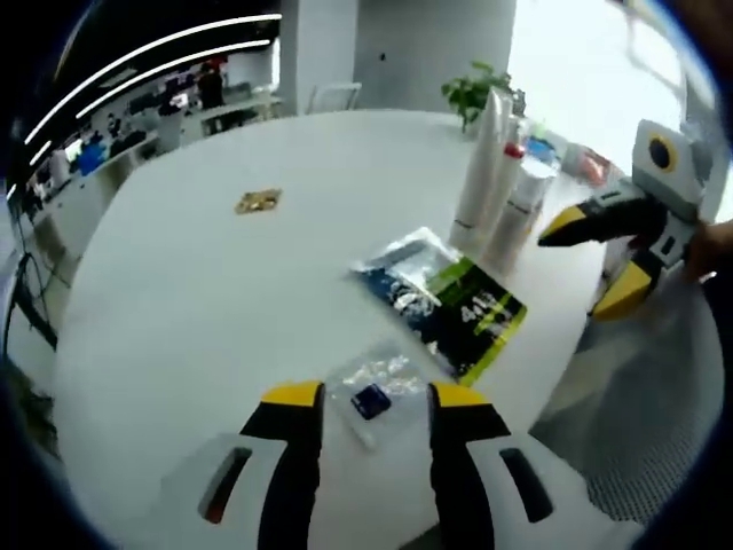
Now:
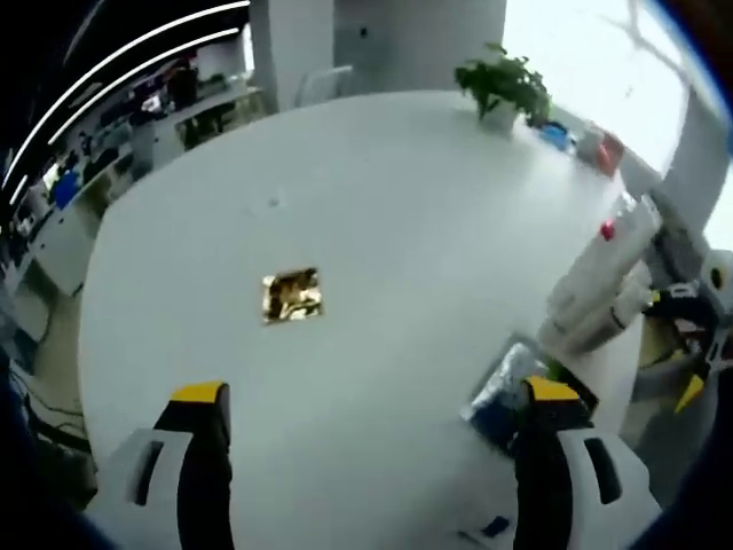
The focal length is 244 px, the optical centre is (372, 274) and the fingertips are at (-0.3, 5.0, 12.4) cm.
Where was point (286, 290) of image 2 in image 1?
[256, 197]
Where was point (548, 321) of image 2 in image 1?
[455, 223]
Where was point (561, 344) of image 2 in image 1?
[473, 246]
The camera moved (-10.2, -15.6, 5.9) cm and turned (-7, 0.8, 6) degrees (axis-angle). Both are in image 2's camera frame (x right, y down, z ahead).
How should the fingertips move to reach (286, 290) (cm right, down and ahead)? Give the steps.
Same point in image 1: (256, 197)
Lens distortion: too large to triangulate
Depth by eye ~ 25.7 cm
Right of the camera ~ -9.4 cm
Down from the camera ~ 1.8 cm
Offset = (right, down, depth) - fingertips = (-9.4, 1.8, 25.7) - (-0.3, 5.0, 12.4) = (-9.1, -3.2, 13.3) cm
Between the fingers? no
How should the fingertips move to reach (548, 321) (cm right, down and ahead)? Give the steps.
Same point in image 1: (455, 223)
Lens distortion: too large to triangulate
Depth by eye ~ 20.9 cm
Right of the camera ~ 18.9 cm
Down from the camera ~ 5.1 cm
Offset = (right, down, depth) - fingertips = (18.9, 5.1, 20.9) - (-0.3, 5.0, 12.4) = (19.2, 0.1, 8.5) cm
Between the fingers? no
